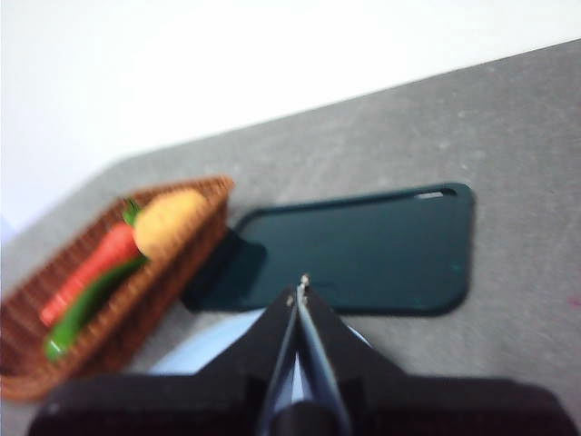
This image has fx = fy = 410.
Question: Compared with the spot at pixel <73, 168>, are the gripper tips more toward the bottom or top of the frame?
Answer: bottom

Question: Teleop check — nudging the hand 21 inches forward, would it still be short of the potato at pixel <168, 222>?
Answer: nope

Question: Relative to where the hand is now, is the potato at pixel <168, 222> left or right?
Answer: left

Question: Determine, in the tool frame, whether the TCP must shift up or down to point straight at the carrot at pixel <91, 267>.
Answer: down

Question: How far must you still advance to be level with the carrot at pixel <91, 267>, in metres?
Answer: 0.301 metres

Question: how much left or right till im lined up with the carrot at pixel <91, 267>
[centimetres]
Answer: left: 22.9 centimetres

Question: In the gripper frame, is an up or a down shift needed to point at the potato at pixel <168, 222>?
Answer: down

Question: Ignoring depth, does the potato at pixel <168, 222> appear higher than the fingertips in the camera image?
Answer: yep

